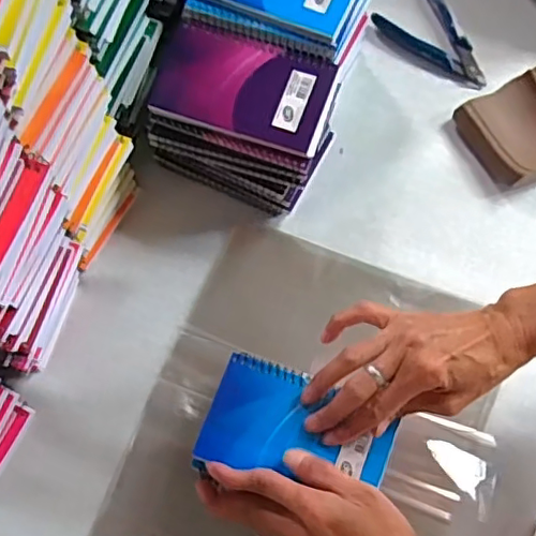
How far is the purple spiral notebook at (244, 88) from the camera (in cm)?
47.6
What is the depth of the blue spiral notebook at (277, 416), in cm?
43.9
